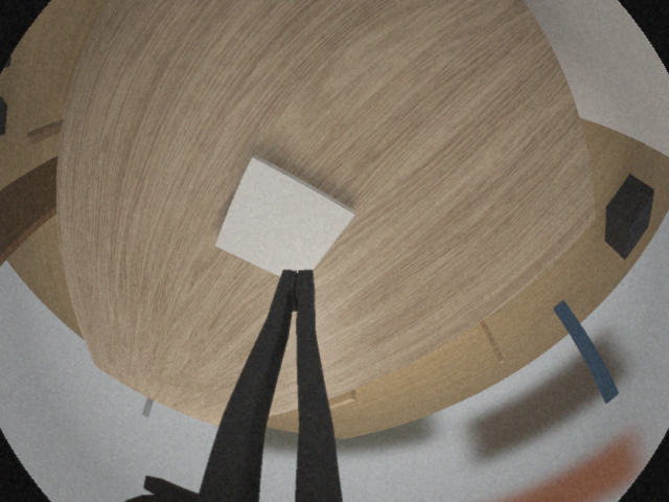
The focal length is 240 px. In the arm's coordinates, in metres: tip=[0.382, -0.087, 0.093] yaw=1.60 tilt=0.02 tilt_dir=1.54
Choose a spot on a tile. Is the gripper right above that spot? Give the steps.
Tile: pixel (280, 220)
Spot straight below the gripper: (307, 221)
Gap right in the picture ≈ -0.019 m
Gap up in the picture ≈ 0.003 m
Picture right, in the arm's axes = (cos(yaw), sin(yaw)) = (cos(1.60), sin(1.60)) = (-0.029, 1.000)
Picture up, in the arm's axes = (-sin(yaw), cos(yaw)) = (-1.000, -0.029)
Move = gap right × picture right + gap up × picture up = -0.019 × (-0.029, 1.000) + 0.003 × (-1.000, -0.029) = (-0.002, -0.019) m
Goal = tip + move = (0.382, -0.087) + (-0.002, -0.019) = (0.380, -0.106) m
Length of the move = √((-0.002)² + (-0.019)²) = 0.019 m
Lined up (within 0.02 m)? 0.019 < 0.02, so yes
